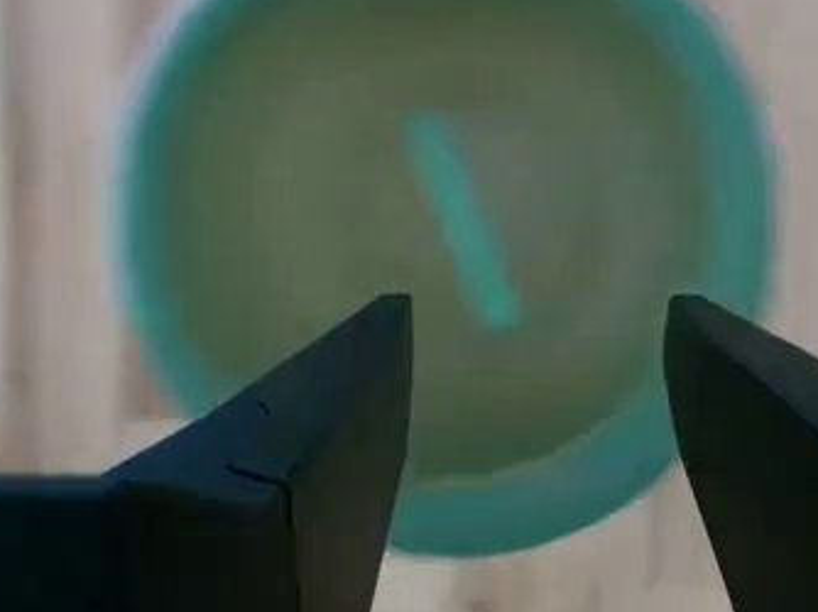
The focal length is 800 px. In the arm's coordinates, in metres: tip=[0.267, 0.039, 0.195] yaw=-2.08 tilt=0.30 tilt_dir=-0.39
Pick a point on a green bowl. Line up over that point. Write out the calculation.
Green bowl: pixel (451, 219)
Spot straight below the gripper: (508, 229)
Gap right in the picture ≈ -0.019 m
Gap up in the picture ≈ 0.004 m
Picture right, in the arm's axes = (cos(yaw), sin(yaw)) = (cos(-2.08), sin(-2.08)) = (-0.487, -0.873)
Picture up, in the arm's axes = (-sin(yaw), cos(yaw)) = (0.873, -0.487)
Move = gap right × picture right + gap up × picture up = -0.019 × (-0.487, -0.873) + 0.004 × (0.873, -0.487) = (0.013, 0.015) m
Target = tip + move = (0.267, 0.039) + (0.013, 0.015) = (0.280, 0.054) m
Distance to move = √(0.013² + 0.015²) = 0.01985 m
Lined up before the move (within 0.02 m)? 0.01985 < 0.02, so yes
